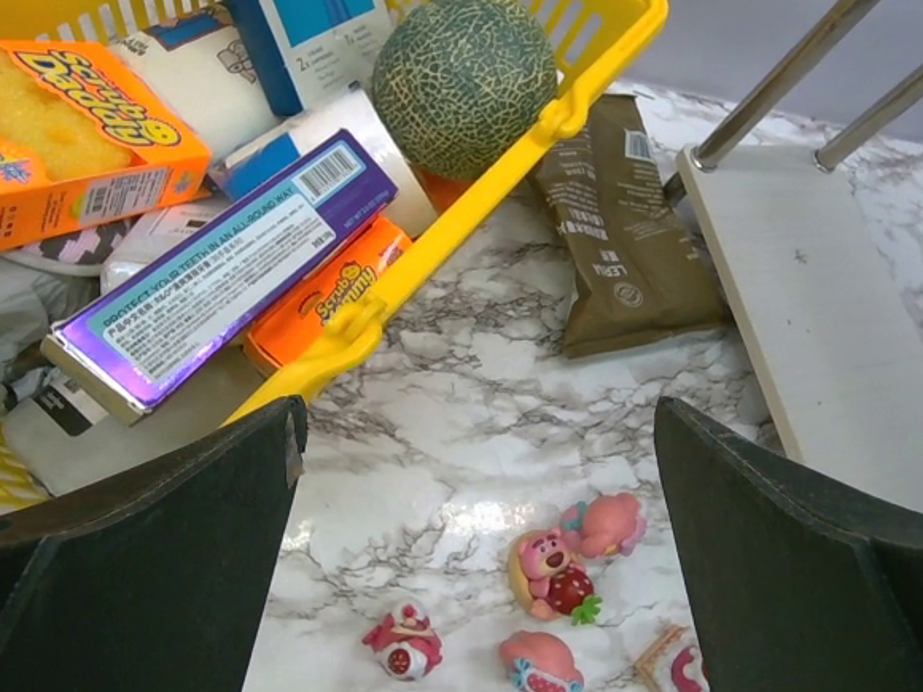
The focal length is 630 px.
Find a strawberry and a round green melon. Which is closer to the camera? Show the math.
Strawberry: pixel (572, 597), depth ≈ 41.1 cm
Round green melon: pixel (465, 70), depth ≈ 35.9 cm
Depths: 35.9 < 41.1
Answer: round green melon
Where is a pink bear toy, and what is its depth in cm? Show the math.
Location: (607, 525)
Edge pixels: (563, 530), (645, 522)
Apparent size = √((645 - 563)² + (530 - 522)²) = 82 px
Physical size ≈ 6.2 cm
Depth = focal length × physical size / apparent size = 630 × 6.2 / 82 = 47.6 cm
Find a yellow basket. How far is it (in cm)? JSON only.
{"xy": [600, 8], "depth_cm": 39.5}
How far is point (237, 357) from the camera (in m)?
0.351
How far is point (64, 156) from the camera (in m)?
0.322
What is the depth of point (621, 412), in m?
0.538
